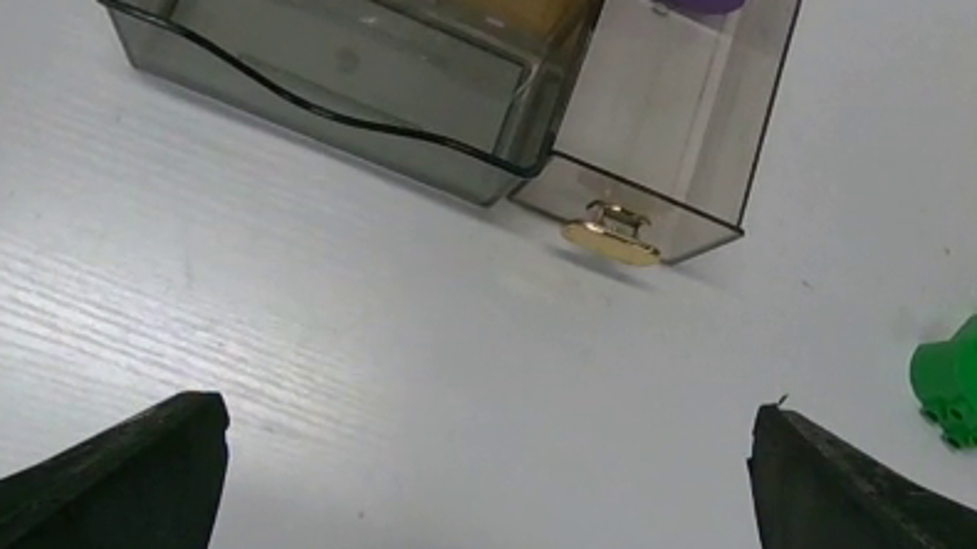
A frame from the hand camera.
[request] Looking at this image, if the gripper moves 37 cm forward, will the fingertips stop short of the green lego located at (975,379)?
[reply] Nope
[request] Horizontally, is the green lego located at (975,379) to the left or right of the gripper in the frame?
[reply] right
